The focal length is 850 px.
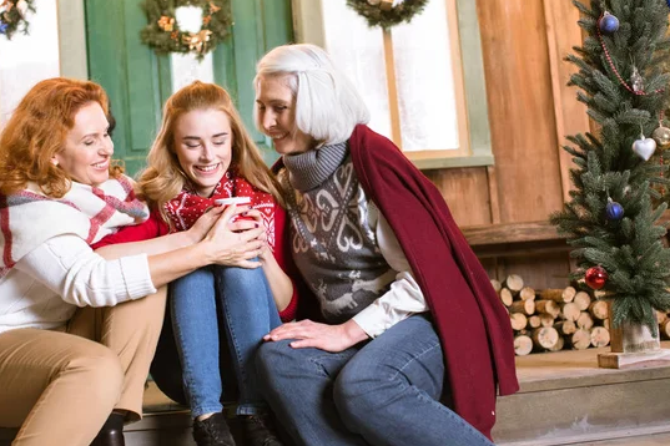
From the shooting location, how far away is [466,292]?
210 centimetres

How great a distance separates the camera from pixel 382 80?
4.51 m

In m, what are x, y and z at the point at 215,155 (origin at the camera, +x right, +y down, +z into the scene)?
(-0.32, -0.18, 2.31)

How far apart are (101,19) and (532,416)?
2.96m

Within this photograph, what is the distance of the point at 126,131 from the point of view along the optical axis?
4356 millimetres

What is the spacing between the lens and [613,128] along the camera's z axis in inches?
114

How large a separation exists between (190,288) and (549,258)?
2660mm

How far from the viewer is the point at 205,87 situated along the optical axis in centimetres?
238

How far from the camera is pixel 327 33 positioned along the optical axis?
14.6ft

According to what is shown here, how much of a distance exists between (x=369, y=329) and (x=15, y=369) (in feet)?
2.77

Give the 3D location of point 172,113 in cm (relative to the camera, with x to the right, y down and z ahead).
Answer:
(-45, -30, 236)

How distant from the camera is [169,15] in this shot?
14.2 feet

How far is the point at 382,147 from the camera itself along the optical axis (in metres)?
2.16

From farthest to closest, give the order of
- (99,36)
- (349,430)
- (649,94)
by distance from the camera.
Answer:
(99,36)
(649,94)
(349,430)

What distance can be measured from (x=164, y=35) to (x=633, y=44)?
7.77ft

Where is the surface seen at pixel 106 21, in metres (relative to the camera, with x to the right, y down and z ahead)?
(-1.16, -1.03, 4.35)

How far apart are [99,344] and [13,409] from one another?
0.85 ft

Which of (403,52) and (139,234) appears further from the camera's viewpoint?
(403,52)

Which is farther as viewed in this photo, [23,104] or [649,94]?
[649,94]

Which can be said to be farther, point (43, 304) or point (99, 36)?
point (99, 36)

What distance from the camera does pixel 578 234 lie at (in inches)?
118

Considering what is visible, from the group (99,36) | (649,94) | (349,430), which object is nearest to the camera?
(349,430)

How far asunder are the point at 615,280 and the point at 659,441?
550mm
